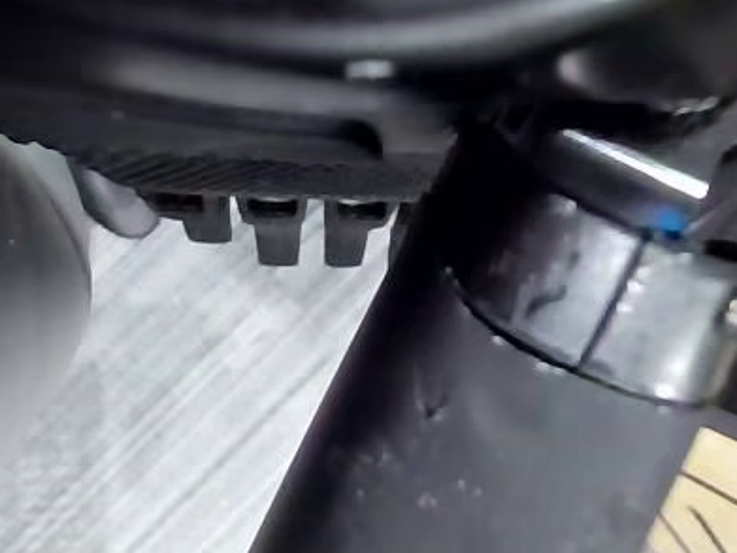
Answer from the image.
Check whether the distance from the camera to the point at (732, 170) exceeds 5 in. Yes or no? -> no
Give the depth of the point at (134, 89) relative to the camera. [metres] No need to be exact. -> 0.05
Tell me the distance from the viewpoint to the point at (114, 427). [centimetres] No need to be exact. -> 62
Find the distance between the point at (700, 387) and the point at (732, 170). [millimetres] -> 21
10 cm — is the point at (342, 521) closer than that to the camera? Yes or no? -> yes
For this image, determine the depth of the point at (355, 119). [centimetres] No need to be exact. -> 6
